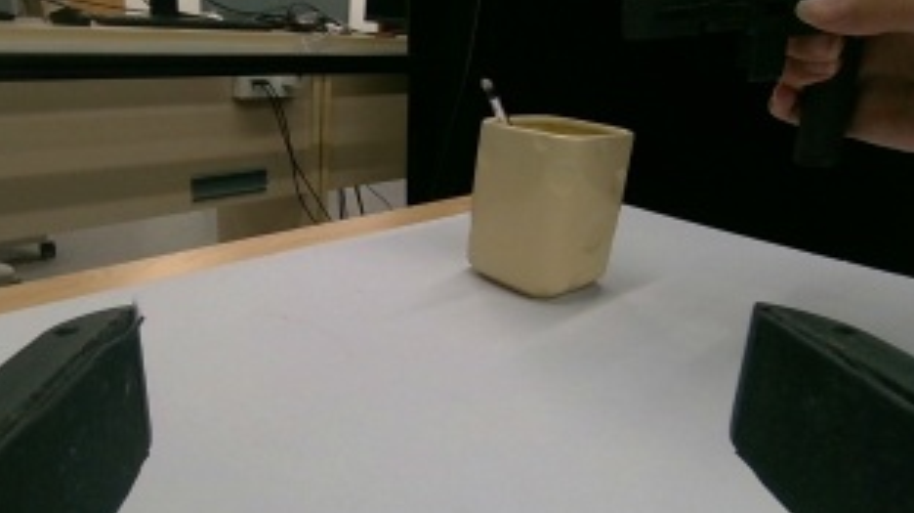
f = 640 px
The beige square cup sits 15.3 in from the camera.
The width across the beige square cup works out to 3.9 in.
